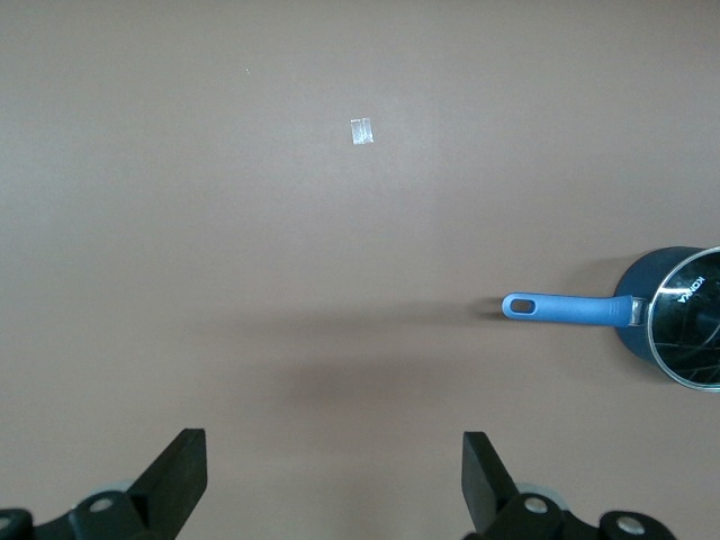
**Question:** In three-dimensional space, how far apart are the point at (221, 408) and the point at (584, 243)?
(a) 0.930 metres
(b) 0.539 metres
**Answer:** (b)

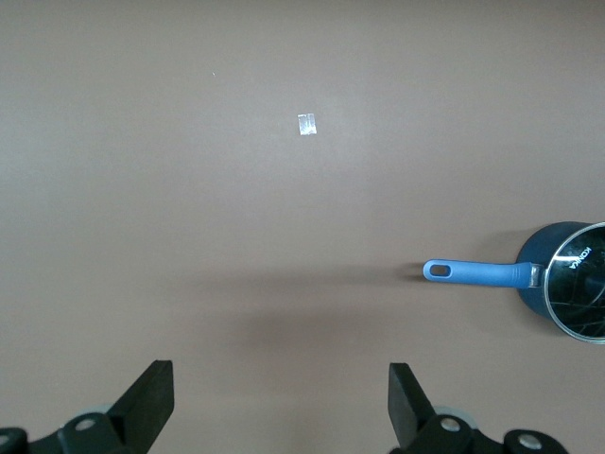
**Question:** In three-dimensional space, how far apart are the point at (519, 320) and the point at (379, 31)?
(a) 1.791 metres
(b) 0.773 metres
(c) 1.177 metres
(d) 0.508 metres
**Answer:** (d)

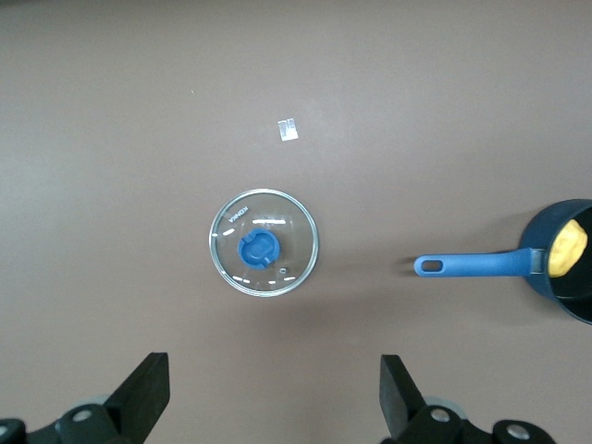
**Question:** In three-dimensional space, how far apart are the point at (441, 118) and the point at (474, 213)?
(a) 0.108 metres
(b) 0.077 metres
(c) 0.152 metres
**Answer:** (c)

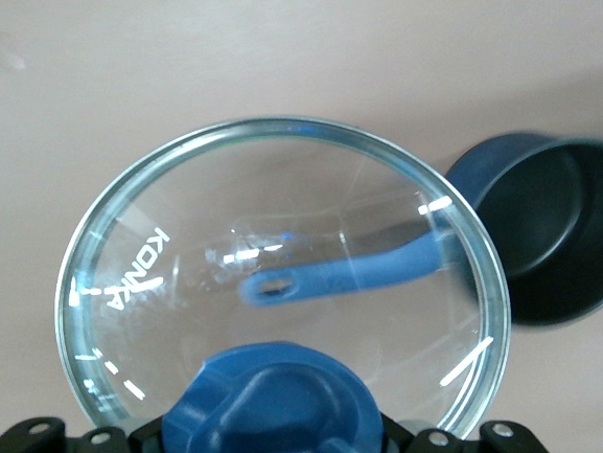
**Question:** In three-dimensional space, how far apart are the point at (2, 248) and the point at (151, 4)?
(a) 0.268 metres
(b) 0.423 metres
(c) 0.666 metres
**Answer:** (a)

